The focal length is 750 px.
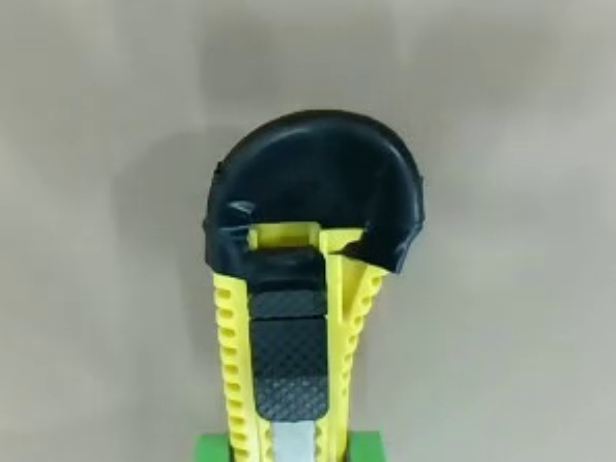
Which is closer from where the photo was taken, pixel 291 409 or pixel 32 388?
pixel 291 409

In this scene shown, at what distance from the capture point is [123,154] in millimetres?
156

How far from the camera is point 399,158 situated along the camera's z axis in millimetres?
130

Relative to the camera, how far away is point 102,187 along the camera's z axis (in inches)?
6.26

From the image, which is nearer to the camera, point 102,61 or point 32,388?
point 102,61

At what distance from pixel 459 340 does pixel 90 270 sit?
0.285 ft

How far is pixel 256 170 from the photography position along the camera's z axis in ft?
0.425

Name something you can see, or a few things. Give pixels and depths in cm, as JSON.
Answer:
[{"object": "knife", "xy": [293, 355], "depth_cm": 13.7}]

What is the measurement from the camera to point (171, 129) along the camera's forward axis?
0.154 m

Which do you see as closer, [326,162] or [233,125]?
[326,162]

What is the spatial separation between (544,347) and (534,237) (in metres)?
0.029

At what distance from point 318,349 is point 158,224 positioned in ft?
0.161

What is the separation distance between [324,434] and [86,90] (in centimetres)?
8.5

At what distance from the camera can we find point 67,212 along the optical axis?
161 millimetres

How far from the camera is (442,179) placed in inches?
6.22

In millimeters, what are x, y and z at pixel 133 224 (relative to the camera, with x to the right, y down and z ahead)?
(-38, -2, 162)

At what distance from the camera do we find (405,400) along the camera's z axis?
18.0cm

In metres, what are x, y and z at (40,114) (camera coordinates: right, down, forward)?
(-0.057, -0.025, 0.152)
